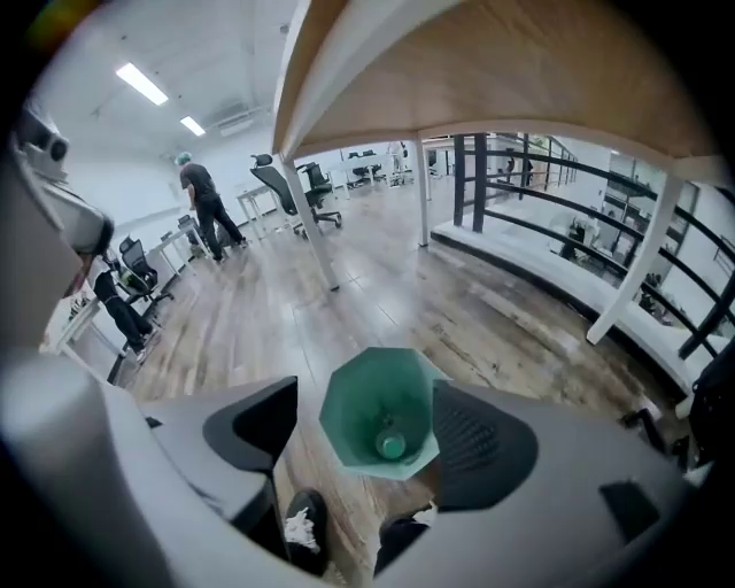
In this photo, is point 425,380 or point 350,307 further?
point 350,307

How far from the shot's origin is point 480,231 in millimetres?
941

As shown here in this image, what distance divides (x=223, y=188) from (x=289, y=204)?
4154 millimetres

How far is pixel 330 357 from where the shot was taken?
25.16 inches

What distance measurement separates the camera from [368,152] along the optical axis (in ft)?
13.885

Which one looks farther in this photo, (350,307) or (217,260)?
(217,260)

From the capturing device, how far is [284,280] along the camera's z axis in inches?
46.42

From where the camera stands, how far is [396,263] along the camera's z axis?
1028 mm

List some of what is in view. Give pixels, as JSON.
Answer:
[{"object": "bottle", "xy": [391, 442]}]

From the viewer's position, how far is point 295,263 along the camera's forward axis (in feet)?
4.454

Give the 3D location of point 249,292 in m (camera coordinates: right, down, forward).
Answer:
(-0.898, -0.007, 1.190)

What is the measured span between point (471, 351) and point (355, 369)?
17.23 inches

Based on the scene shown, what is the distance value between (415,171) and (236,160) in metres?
5.424

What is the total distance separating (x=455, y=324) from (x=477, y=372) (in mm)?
206

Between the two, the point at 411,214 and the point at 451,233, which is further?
the point at 411,214

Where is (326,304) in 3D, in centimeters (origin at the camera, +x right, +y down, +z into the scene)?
(-20.4, 6.1, 87.8)

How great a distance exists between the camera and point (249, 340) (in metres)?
0.800

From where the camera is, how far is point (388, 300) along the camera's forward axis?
31.89 inches
